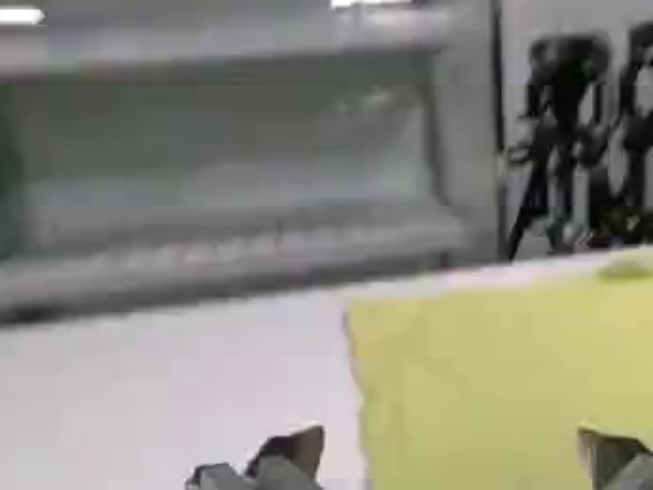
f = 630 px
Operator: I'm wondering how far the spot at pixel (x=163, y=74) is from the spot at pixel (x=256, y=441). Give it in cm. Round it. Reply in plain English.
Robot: The direct distance between the spot at pixel (x=256, y=441) and the spot at pixel (x=163, y=74) works out to 116 cm.
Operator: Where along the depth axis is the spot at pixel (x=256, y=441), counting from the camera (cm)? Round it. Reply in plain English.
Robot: Seen from the camera, the spot at pixel (x=256, y=441) lies at a depth of 40 cm.
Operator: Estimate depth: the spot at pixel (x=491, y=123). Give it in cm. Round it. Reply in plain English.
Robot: In camera coordinates, the spot at pixel (x=491, y=123) has a depth of 100 cm.
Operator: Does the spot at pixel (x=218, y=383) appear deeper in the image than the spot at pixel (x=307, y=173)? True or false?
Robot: False.
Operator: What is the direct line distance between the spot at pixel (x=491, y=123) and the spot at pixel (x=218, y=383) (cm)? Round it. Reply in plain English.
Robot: The actual distance between the spot at pixel (x=491, y=123) and the spot at pixel (x=218, y=383) is close to 69 cm.
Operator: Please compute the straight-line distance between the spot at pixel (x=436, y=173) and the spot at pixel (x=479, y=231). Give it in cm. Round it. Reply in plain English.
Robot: The spot at pixel (x=479, y=231) lies at a distance from the spot at pixel (x=436, y=173) of about 39 cm.
